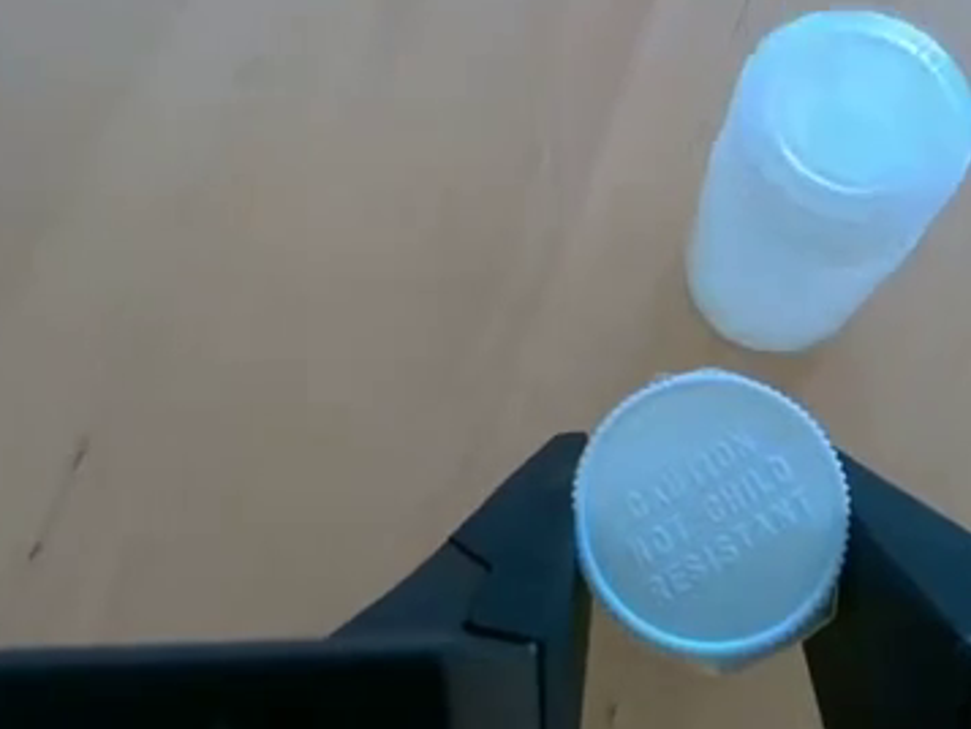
Turn the image upside down: which of the white bottle @ (849,131) or the white cap @ (711,485) would now appear lower? Return JSON.
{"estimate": "the white bottle"}
If a marble started at the white bottle @ (849,131) and rolled straight toward the right edge of the photo, would it cross the photo's centre line? Return JSON.
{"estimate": "no"}
Sliding a ruler held flat across the picture from its top edge downward, which of the white cap @ (711,485) or the white bottle @ (849,131) does the ruler reach first? Return JSON.
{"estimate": "the white bottle"}
